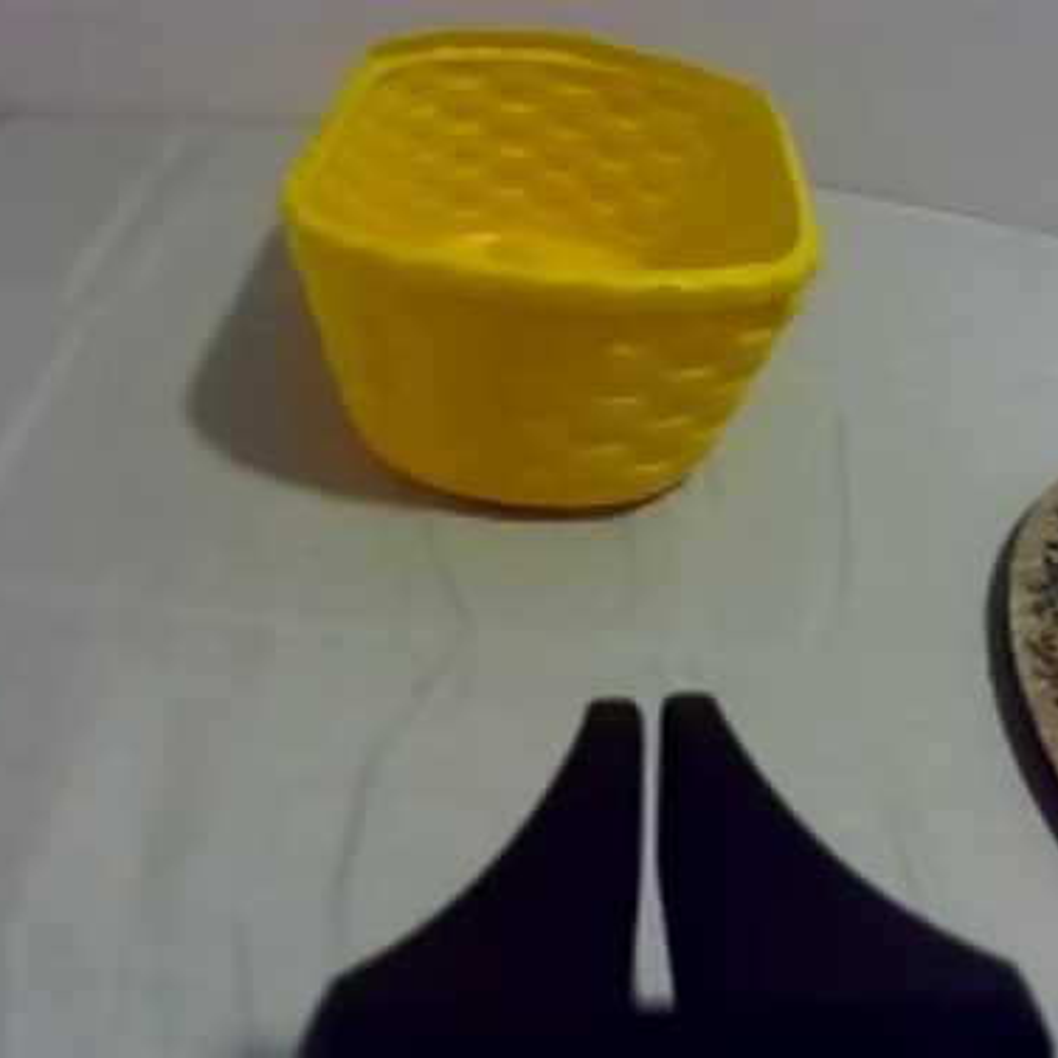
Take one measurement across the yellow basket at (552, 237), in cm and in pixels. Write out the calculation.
Actual size ≈ 17.3 cm
Opposite edges: (284, 206), (778, 330)
Size in the image = √((778 − 284)² + (330 − 206)²) = 509 px
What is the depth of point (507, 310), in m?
0.329
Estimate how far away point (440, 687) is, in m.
0.347
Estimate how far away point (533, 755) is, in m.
0.333
